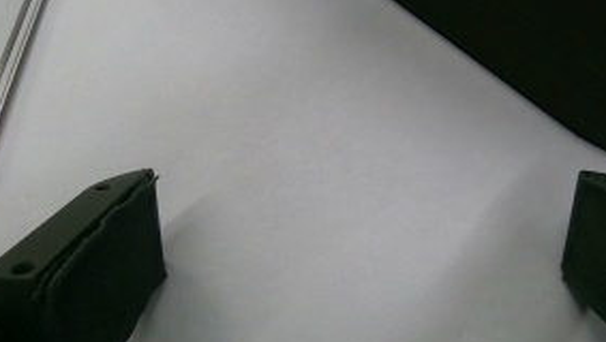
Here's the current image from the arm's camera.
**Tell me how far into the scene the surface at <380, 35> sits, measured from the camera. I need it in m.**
I'd estimate 0.127 m.

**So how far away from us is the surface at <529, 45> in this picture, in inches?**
Approximately 4.1 in.

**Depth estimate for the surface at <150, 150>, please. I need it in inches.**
4.5 in, roughly.

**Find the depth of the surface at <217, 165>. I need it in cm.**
About 11.1 cm from the camera.

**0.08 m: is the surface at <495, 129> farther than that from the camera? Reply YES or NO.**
YES

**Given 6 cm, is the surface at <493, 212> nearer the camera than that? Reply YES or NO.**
NO

